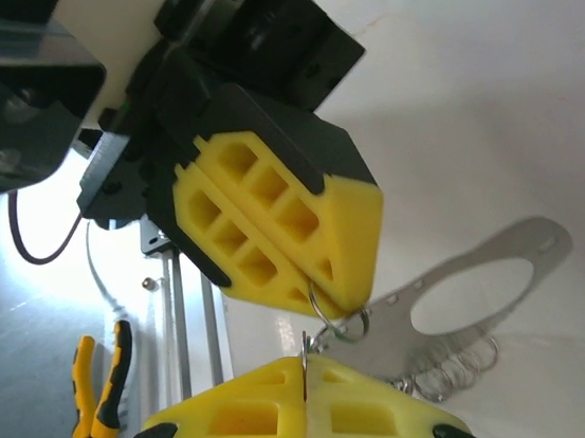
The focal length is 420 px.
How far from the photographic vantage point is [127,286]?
15.76 inches

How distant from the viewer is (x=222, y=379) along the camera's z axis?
31.3cm

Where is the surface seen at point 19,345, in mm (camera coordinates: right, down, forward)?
(-280, 130, 424)

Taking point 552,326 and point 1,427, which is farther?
point 1,427

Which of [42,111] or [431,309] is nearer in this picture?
[42,111]

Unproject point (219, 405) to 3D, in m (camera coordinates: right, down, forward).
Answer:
(-0.012, 0.032, 0.070)

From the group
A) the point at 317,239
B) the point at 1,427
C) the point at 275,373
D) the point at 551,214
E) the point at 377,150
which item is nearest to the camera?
the point at 275,373

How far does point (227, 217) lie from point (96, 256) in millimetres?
373

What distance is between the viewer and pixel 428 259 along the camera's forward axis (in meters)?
0.29

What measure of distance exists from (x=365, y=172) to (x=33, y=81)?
9.0 centimetres

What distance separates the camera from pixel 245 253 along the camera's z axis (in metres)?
0.12

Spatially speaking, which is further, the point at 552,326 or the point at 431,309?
the point at 431,309

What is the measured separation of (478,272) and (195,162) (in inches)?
8.59

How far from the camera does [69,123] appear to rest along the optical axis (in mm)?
104

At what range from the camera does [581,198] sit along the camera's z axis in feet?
0.88

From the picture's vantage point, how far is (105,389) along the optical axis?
0.33 m

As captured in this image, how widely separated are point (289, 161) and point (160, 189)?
0.05 m

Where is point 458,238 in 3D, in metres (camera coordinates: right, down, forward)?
(0.116, 0.014, 0.288)

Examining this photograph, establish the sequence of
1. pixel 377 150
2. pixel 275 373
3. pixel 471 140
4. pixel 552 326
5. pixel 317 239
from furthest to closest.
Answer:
pixel 377 150
pixel 471 140
pixel 552 326
pixel 317 239
pixel 275 373

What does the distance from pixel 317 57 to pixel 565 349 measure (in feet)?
0.71

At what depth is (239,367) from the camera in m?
0.31

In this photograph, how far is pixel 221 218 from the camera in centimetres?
12.2

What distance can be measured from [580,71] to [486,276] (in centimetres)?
18.0
